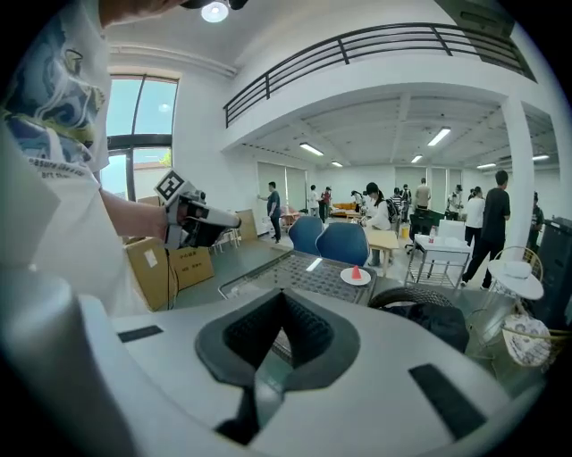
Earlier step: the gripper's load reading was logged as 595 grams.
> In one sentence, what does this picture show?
It shows a gripper's view of a busy, bright workspace, with a table, blue chairs and several people in the background.
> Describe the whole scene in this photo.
A fisheye view shows a large, white-walled indoor space with a railed balcony above and many people standing or working in the background. In the foreground are the dark jaws of a gripper, with a mesh-topped table beyond them holding a white plate with a red object on it. A person in a white printed top stands close by on the left, near some cardboard boxes and a tall window.
> For the point at (x=355, y=273) and the spot at (x=187, y=206), which is farther from the camera?
the point at (x=355, y=273)
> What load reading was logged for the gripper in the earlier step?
595 grams
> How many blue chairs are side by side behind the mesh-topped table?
Two
